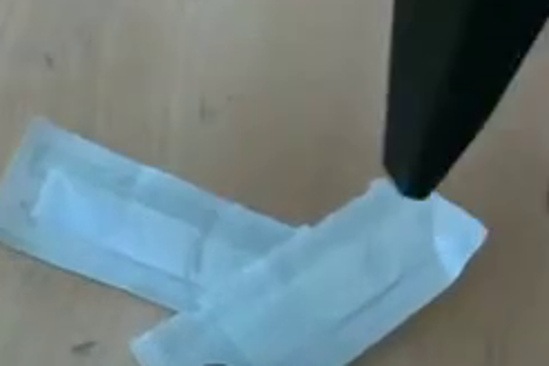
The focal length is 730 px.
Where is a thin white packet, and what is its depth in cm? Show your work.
Position in the image: (320, 300)
Endpoints: (279, 246), (353, 357)
Apparent span = sqrt((353 - 279)**2 + (357 - 246)**2) = 133 px
True span ~ 2.1 cm
Distance = focal length * true span / apparent span = 730 * 2.1 / 133 = 11.5 cm
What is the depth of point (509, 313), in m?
0.122
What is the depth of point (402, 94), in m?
0.099
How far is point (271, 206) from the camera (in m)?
0.121
